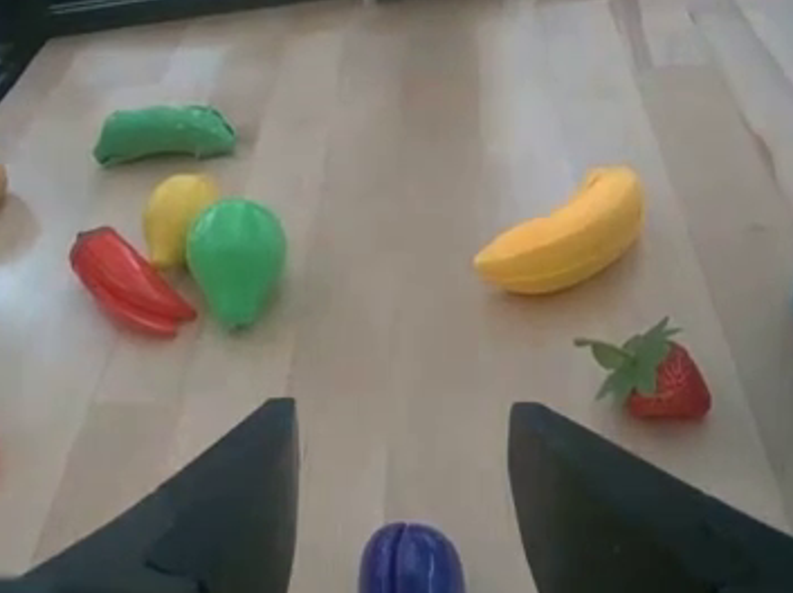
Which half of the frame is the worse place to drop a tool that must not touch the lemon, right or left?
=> left
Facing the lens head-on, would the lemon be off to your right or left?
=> right
